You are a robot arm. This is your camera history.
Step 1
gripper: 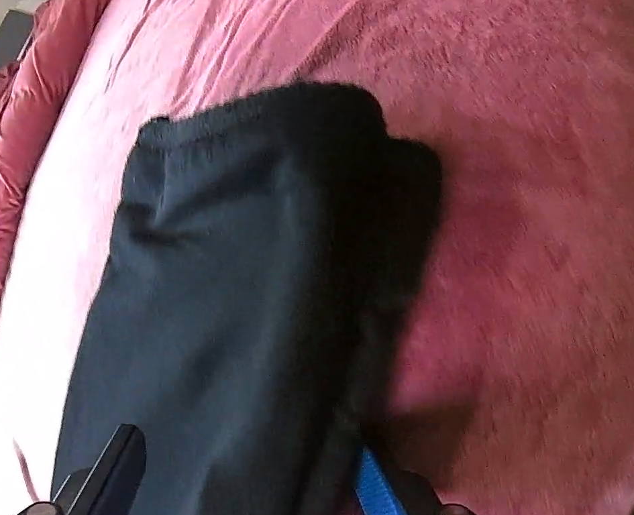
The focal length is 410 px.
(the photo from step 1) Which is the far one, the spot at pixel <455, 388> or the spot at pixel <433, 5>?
The spot at pixel <433, 5>.
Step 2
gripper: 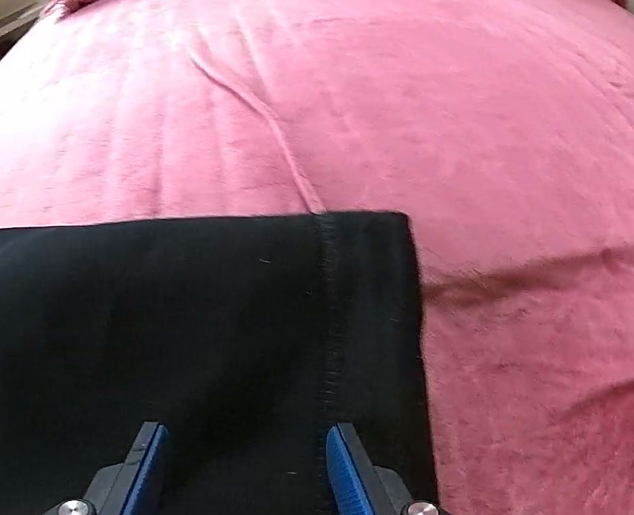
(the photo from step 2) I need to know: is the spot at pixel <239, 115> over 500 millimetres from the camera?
No.
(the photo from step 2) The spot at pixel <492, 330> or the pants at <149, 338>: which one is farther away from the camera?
The spot at pixel <492, 330>.
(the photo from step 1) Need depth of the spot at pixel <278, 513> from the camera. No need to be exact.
~99 millimetres.
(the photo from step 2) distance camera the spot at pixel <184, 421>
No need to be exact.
~134 millimetres.
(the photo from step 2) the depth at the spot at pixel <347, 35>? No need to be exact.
~427 millimetres.
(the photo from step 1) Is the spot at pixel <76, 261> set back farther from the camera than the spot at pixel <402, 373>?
Yes.
